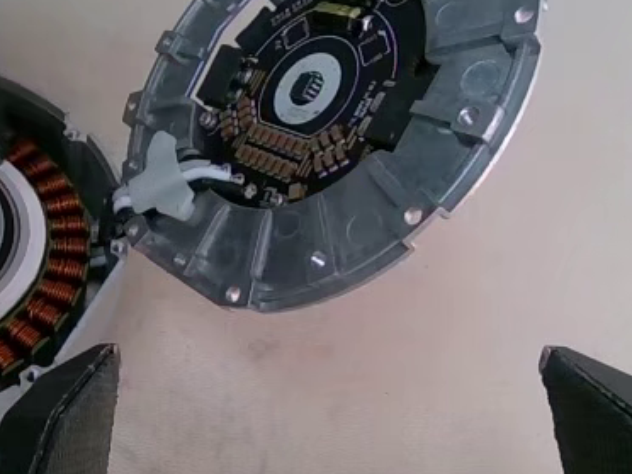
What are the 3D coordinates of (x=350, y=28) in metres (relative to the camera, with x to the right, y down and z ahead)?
(0.006, -0.039, 0.130)

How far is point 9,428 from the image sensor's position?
72mm

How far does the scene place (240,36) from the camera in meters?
0.15

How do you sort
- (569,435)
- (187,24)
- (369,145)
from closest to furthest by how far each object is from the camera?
1. (569,435)
2. (369,145)
3. (187,24)

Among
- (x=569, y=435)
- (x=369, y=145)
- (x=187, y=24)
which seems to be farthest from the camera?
(x=187, y=24)

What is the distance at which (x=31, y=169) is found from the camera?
0.483 feet

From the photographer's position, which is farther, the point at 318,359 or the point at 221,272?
the point at 318,359

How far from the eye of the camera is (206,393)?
154 millimetres

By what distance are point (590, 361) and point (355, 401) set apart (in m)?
0.08

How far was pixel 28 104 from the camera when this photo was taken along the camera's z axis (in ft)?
0.50

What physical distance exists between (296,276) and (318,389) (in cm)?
6.5

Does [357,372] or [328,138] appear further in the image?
[357,372]

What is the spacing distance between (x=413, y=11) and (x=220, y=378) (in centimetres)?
9.1

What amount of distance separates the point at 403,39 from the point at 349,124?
0.02 metres

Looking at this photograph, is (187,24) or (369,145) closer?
(369,145)

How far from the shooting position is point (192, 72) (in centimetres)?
14.8

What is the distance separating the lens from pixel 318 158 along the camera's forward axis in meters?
0.12

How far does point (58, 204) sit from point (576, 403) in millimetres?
108

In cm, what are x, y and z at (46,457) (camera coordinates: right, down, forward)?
(-2.9, 2.4, 6.8)

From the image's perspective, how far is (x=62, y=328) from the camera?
12.8 centimetres

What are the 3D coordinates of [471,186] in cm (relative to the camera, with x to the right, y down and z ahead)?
(2.2, -0.7, 9.9)

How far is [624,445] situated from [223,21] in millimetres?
114

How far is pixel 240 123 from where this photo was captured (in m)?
0.14
